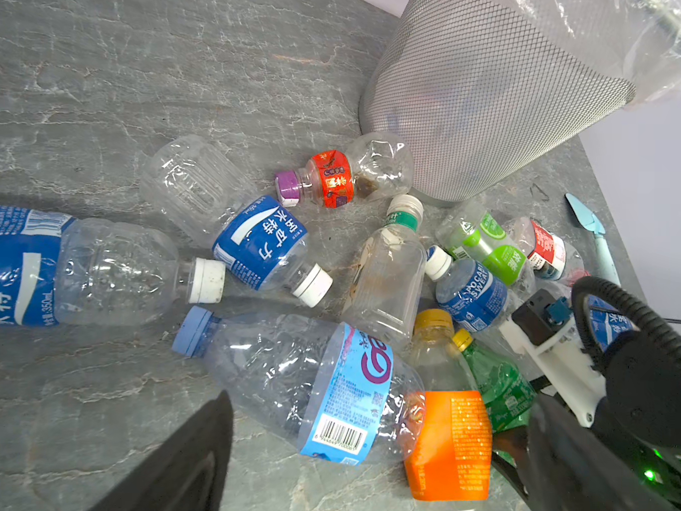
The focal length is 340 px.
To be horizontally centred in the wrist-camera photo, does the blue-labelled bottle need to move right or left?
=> right
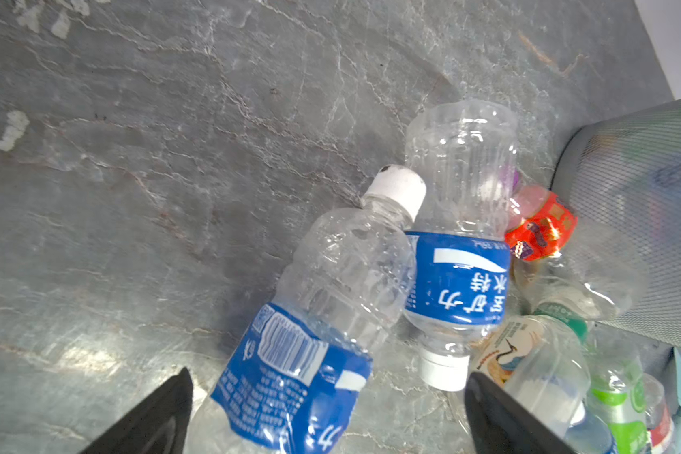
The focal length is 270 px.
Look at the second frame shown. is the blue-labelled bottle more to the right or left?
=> right
